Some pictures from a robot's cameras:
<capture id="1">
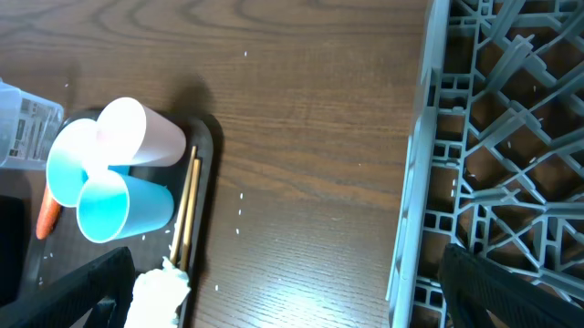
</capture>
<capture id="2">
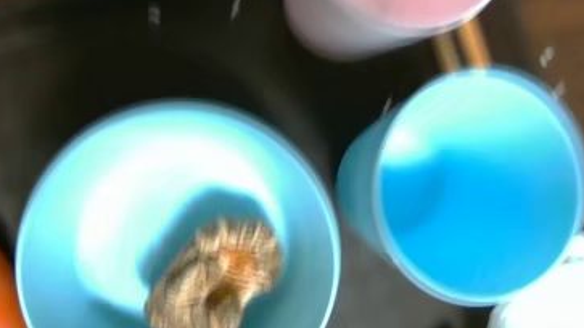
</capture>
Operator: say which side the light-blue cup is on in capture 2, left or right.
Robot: right
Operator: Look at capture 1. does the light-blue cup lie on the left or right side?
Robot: left
